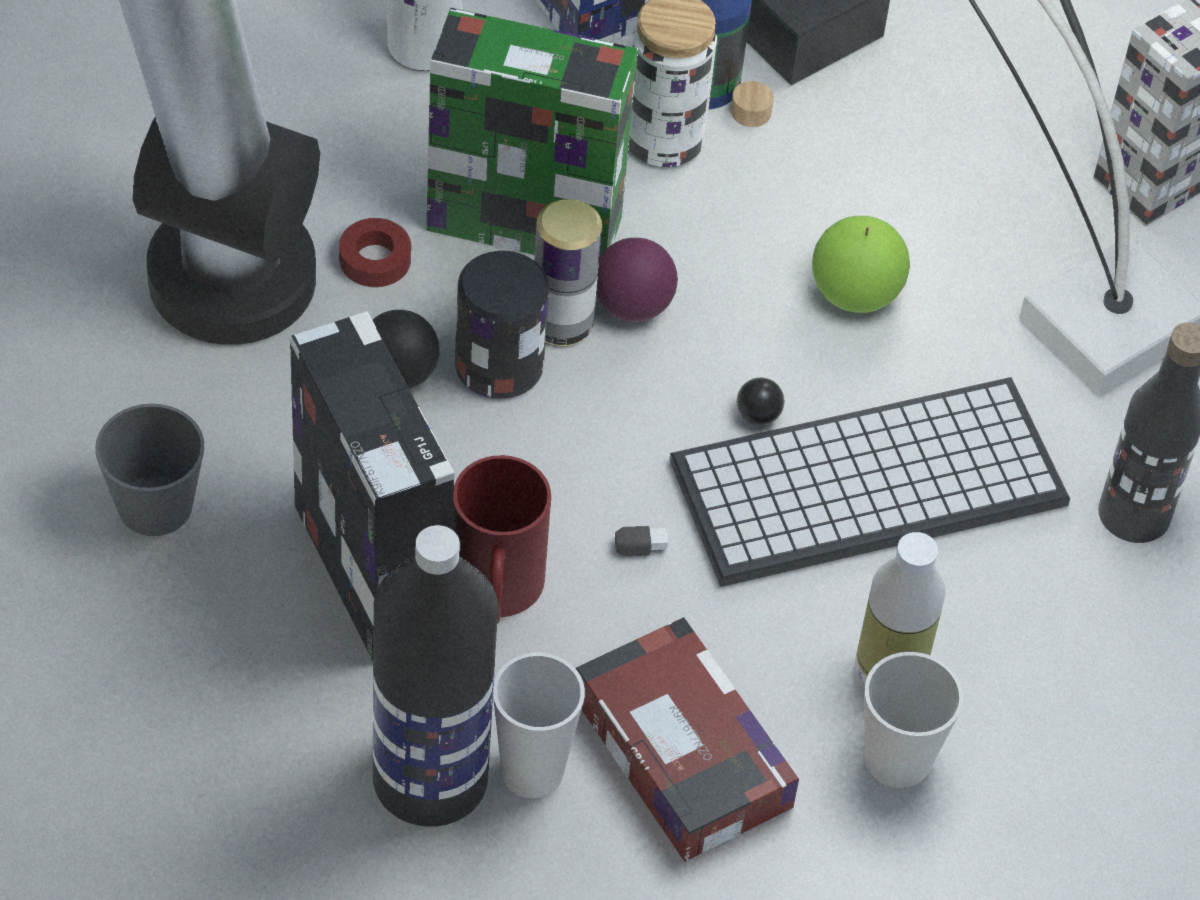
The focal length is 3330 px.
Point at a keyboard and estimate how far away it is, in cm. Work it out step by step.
Position in the image: (867, 480)
Endpoints: (694, 520), (1041, 439)
Size in the image = sqrt((1041 - 694)^2 + (520 - 439)^2) = 356 px
Real size: about 30.2 cm
Distance from the camera = focal length * real size / size in the image = 3330 * 30.2 / 356 = 282.5 cm
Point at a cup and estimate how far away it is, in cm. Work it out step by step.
Position in the image: (536, 721)
Endpoints: (496, 725), (576, 725)
Size in the image = 576 - 496 = 80 px
Real size: about 5.9 cm
Distance from the camera = focal length * real size / size in the image = 3330 * 5.9 / 80 = 245.6 cm
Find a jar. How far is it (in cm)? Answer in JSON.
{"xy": [672, 80], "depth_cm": 282.0}
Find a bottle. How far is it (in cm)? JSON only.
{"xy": [1155, 445], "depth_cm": 260.2}
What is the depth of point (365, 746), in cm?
255.0
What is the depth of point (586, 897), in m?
2.48
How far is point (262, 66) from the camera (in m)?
2.96
